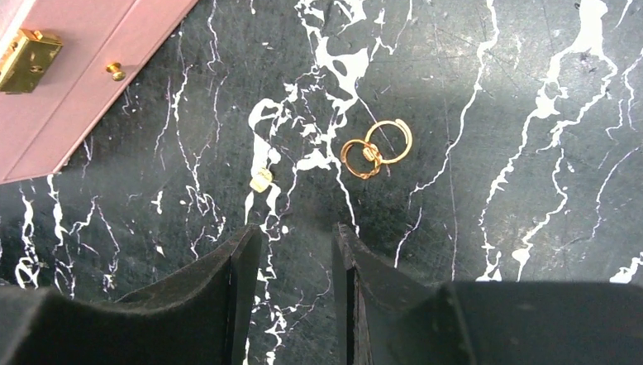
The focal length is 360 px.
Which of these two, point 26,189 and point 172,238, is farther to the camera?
point 26,189

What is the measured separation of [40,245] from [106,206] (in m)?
0.089

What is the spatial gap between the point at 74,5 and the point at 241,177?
111mm

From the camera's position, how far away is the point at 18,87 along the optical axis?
0.158 m

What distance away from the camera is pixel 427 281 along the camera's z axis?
0.190 metres

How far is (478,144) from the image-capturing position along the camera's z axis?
0.169 metres

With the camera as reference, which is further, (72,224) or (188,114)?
(72,224)

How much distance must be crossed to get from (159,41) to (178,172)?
3.05 inches

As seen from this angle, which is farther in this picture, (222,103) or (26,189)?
(26,189)

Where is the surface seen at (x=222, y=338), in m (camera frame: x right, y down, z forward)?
(-0.025, 0.039, 0.087)

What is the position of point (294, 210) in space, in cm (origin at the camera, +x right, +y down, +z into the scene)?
(-1.6, 1.6, 20.5)

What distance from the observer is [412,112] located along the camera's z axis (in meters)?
0.175

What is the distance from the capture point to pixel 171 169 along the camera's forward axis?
22.6cm

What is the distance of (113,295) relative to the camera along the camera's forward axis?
26.9cm

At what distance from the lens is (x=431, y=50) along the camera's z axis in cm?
16.7

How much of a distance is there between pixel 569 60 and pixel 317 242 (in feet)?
0.476

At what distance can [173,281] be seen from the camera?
0.085 metres

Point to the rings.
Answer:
(375, 149)
